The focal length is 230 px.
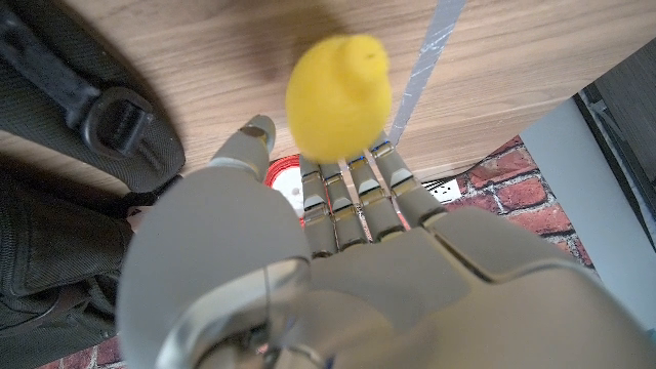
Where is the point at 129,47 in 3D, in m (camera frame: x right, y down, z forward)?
(-0.104, -0.071, 0.123)

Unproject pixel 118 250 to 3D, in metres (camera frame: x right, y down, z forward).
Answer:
(-0.210, 0.057, 0.233)

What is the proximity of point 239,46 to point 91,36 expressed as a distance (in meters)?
0.066

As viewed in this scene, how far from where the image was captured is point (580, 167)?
45.35 inches

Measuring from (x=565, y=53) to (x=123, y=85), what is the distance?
1.080ft

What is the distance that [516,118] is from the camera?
0.978 feet

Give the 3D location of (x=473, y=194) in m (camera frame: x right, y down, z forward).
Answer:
(0.372, 0.009, 0.564)

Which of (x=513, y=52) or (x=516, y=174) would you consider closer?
(x=513, y=52)

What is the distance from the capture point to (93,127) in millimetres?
109

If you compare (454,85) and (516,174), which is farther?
(516,174)

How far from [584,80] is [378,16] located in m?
0.268

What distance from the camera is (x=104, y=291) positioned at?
287 millimetres

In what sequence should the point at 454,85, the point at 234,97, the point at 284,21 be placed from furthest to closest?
the point at 454,85 > the point at 234,97 > the point at 284,21

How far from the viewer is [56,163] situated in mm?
202

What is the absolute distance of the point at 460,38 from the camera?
16.2cm

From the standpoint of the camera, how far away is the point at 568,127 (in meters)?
1.197

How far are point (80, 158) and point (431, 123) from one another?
0.298m

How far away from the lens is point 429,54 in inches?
6.67

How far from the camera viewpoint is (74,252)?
0.632ft

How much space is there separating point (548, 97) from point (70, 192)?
53.8cm

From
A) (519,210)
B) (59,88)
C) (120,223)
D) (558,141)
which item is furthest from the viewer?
(558,141)

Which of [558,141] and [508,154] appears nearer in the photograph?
[508,154]

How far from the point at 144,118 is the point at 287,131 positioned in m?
0.118
